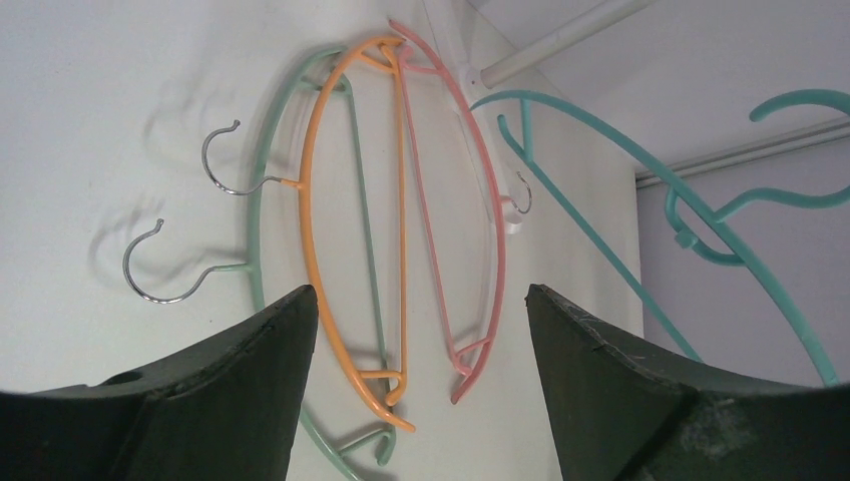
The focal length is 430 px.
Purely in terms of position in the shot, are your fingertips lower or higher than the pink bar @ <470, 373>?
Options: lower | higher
higher
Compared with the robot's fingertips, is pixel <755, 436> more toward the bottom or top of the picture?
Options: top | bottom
bottom
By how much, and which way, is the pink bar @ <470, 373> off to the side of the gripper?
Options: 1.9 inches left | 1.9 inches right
1.9 inches right
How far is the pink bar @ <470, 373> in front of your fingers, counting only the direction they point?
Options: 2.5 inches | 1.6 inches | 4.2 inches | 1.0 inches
4.2 inches
